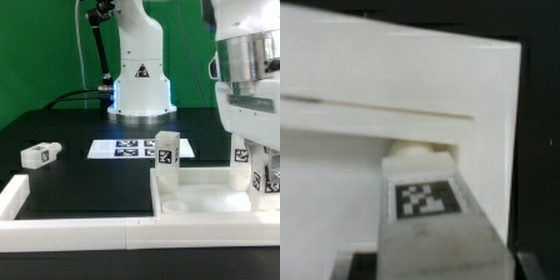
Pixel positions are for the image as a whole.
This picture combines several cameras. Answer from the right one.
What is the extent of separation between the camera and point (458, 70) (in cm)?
11.7

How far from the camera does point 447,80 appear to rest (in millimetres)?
116

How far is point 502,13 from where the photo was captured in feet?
0.476

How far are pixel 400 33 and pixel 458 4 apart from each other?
1.80 inches

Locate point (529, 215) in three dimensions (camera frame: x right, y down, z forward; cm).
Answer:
(6.8, 2.7, 16.1)

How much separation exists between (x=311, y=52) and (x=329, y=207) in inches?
2.23

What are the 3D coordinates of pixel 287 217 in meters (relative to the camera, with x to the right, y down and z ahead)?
(-0.074, 0.024, 0.143)

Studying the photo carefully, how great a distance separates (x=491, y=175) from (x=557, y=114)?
6.1 centimetres

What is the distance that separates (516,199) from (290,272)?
136 mm

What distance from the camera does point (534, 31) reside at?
14.9 centimetres

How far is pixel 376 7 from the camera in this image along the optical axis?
13.6cm

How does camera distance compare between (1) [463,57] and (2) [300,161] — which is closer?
(1) [463,57]

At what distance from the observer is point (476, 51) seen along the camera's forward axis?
0.116 meters

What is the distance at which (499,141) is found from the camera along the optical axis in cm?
12.3

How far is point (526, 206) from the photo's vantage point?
16.0cm

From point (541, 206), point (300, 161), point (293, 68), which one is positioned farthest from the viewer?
point (541, 206)

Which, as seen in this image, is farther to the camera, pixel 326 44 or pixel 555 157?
pixel 555 157

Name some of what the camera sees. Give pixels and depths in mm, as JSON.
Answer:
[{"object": "tabletop", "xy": [331, 72], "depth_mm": 110}]
